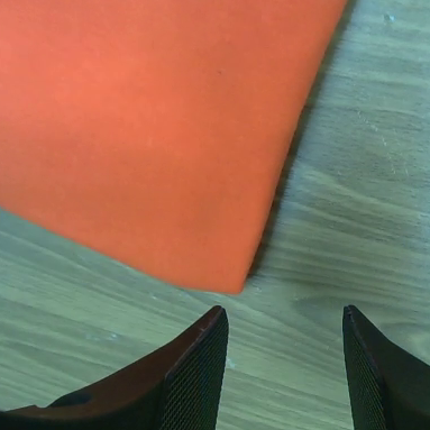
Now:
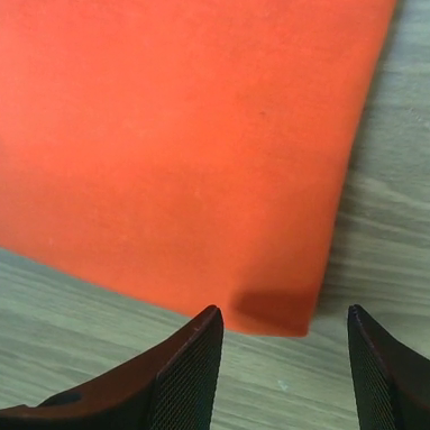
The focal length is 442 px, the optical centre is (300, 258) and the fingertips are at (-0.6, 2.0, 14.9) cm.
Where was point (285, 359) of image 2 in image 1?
[235, 338]
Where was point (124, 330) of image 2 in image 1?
[78, 305]
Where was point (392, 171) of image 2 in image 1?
[340, 166]
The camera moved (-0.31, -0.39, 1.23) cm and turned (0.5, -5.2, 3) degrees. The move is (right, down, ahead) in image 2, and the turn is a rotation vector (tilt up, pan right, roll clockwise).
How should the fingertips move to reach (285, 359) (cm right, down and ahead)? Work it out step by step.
Same point in image 1: (235, 338)
Lens distortion: small
Corrected for the turn = (235, 338) rotated by (-0.5, 5.2, -3) degrees = (280, 344)
Parallax in y = 344 - 359 = -15 px
Pixels from centre = 344 - 258 = 86 px
Depth = (focal length × move down - pixels from centre × move ahead) / parallax = (442 × (-0.39) - 86 × 1.23) / (-15) = (-172.38 - 105.78) / (-15) = -278.16 / (-15) = 18.5 cm
Right of the camera = (x - centre x) × depth / focal length = (285 - 300) × 18.5 / 442 = -0.6 cm
Down from the camera = (y - centre y) × depth / focal length = (359 - 258) × 18.5 / 442 = 4.2 cm
Offset = (right, down, depth) - fingertips = (-0.6, 4.2, 18.5) - (-0.6, 2.0, 14.9) = (0.0, 2.2, 3.6) cm
Between the fingers? no
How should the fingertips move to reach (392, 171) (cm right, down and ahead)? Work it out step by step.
Same point in image 1: (340, 166)
Lens distortion: small
Corrected for the turn = (340, 166) rotated by (-0.5, 5.2, -3) degrees = (376, 166)
Parallax in x = 376 - 392 = -16 px
Pixels from centre = 376 - 300 = 76 px
Depth = (focal length × move right - pixels from centre × move ahead) / parallax = (442 × (-0.31) - 76 × 1.23) / (-16) = (-137.02 - 93.48) / (-16) = -230.5 / (-16) = 14.4 cm
Right of the camera = (x - centre x) × depth / focal length = (392 - 300) × 14.4 / 442 = 3.0 cm
Down from the camera = (y - centre y) × depth / focal length = (171 - 258) × 14.4 / 442 = -2.8 cm
Offset = (right, down, depth) - fingertips = (3.0, -2.8, 14.4) - (-0.6, 2.0, 14.9) = (3.6, -4.8, -0.5) cm
Between the fingers? no
